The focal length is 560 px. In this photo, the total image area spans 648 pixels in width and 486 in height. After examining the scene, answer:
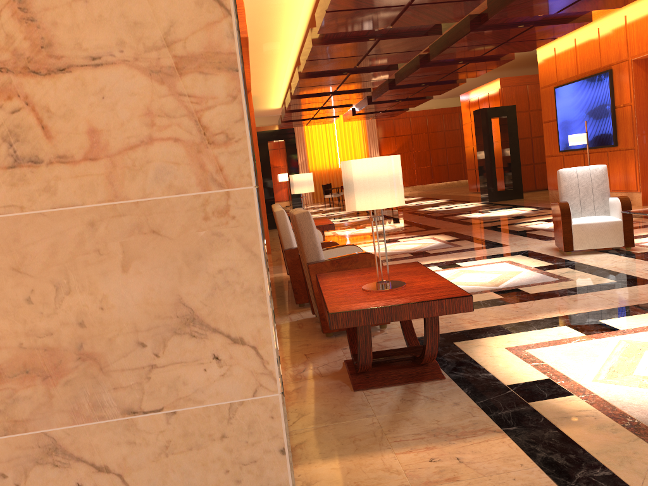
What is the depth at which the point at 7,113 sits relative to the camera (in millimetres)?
1473

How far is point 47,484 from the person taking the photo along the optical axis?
60.9 inches

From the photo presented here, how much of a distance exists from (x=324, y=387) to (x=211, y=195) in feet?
6.50

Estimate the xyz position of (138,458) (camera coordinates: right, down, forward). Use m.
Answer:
(-0.52, 0.67, 1.57)

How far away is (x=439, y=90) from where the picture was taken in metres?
16.2

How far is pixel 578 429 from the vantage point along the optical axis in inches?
94.8

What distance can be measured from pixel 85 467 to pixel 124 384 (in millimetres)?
257

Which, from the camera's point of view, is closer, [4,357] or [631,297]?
[4,357]

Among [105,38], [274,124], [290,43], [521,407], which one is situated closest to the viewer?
[105,38]

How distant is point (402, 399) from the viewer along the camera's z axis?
2.92 meters

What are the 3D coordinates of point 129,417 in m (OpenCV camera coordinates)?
(-0.54, 0.55, 1.56)

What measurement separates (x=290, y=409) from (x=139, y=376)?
1.55 meters

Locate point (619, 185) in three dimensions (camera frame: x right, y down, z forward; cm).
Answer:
(567, -67, 1076)

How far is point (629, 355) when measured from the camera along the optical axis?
3175 mm

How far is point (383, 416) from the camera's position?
108 inches

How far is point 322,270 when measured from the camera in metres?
4.11

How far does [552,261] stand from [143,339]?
17.8ft

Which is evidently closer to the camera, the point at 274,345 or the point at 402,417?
the point at 274,345

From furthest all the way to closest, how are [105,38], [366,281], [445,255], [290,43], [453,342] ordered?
[290,43]
[445,255]
[453,342]
[366,281]
[105,38]

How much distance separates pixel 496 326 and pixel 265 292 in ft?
9.35

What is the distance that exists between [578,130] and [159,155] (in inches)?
469

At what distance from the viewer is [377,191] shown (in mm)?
2996

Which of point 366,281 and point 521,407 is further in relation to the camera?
point 366,281
